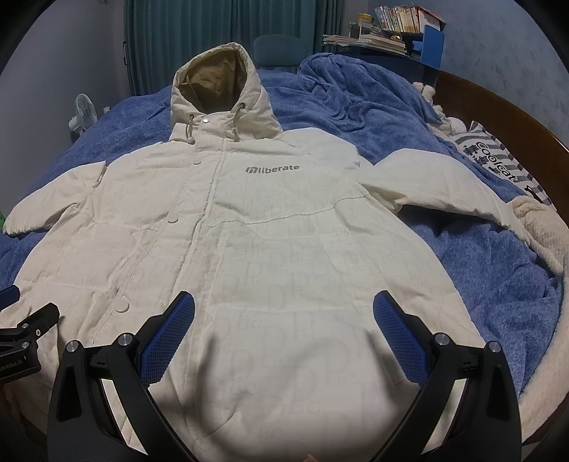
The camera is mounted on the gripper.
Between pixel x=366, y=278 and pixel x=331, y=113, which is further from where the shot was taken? Pixel x=331, y=113.
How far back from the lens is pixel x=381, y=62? 94.0 centimetres.
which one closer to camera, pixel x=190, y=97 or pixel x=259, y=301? Pixel x=259, y=301.
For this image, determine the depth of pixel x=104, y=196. 29.1 centimetres.
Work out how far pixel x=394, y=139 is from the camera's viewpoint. 45.9 centimetres.
